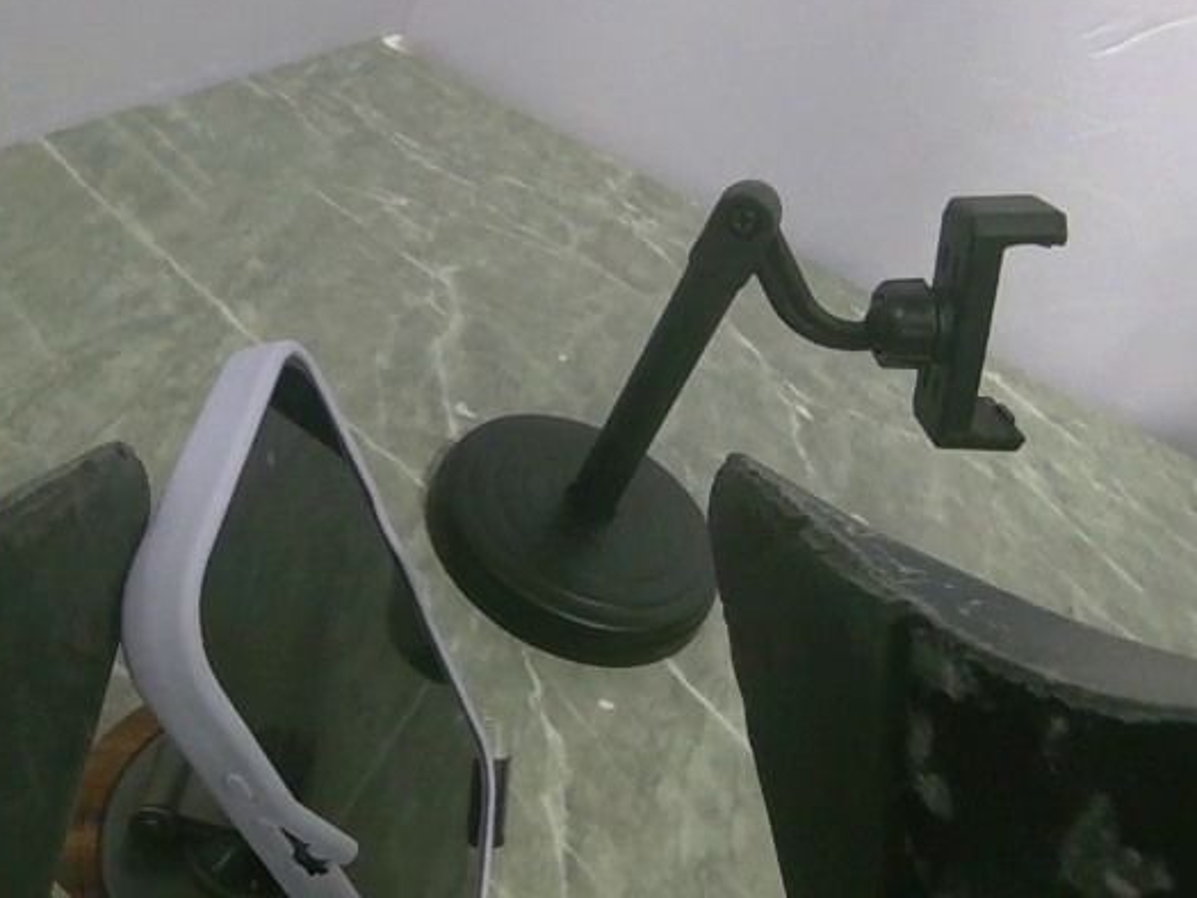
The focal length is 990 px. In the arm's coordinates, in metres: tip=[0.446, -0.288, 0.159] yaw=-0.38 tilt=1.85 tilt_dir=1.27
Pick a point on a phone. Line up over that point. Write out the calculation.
Phone: at (311, 662)
Spot straight below the gripper: (349, 683)
Offset right in the picture ~ -0.009 m
Offset up in the picture ~ -0.005 m (measured in the arm's xy plane; from this camera angle, the point appears above the landing spot)
Picture right, in the arm's axes = (cos(yaw), sin(yaw)) = (cos(-0.38), sin(-0.38)) = (0.929, -0.371)
Picture up, in the arm's axes = (-sin(yaw), cos(yaw)) = (0.371, 0.929)
Move = offset right * picture right + offset up * picture up = -0.009 * (0.929, -0.371) + (-0.005) * (0.371, 0.929) = (-0.010, -0.001) m
New position = tip + move = (0.446, -0.288) + (-0.010, -0.001) = (0.436, -0.289) m
Distance to move = sqrt((-0.010)**2 + (-0.001)**2) = 0.010 m
Lined up already (within 0.02 m)? 0.010 < 0.02, so yes
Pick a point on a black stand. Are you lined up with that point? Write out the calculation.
Black stand: at (573, 539)
Spot straight below the gripper: (349, 683)
Offset right in the picture ~ 0.084 m
Offset up in the picture ~ 0.140 m
Picture right, in the arm's axes = (cos(yaw), sin(yaw)) = (cos(-0.38), sin(-0.38)) = (0.929, -0.371)
Picture up, in the arm's axes = (-sin(yaw), cos(yaw)) = (0.371, 0.929)
Move = offset right * picture right + offset up * picture up = 0.084 * (0.929, -0.371) + 0.140 * (0.371, 0.929) = (0.130, 0.099) m
New position = tip + move = (0.446, -0.288) + (0.130, 0.099) = (0.576, -0.189) m
Distance to move = sqrt(0.130**2 + 0.099**2) = 0.163 m
Lined up (within 0.02 m)? 0.163 >= 0.02, so no
